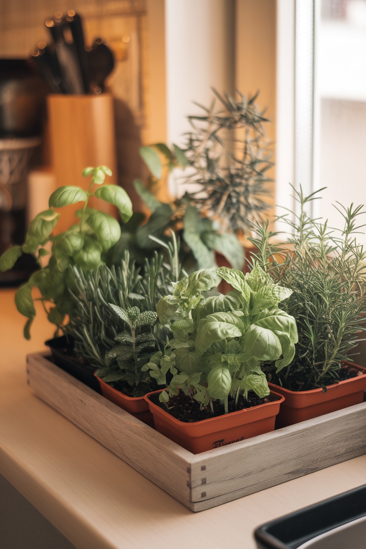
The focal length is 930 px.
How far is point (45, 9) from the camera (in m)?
1.667
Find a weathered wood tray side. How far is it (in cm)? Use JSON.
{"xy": [112, 427], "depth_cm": 90.5}
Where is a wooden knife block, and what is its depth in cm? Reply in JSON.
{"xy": [81, 145], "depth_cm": 141.3}
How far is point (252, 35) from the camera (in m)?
1.367
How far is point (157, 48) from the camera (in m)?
1.362
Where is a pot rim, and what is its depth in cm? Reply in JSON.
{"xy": [216, 417], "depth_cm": 82.3}
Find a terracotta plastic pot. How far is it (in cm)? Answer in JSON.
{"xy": [216, 425], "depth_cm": 82.8}
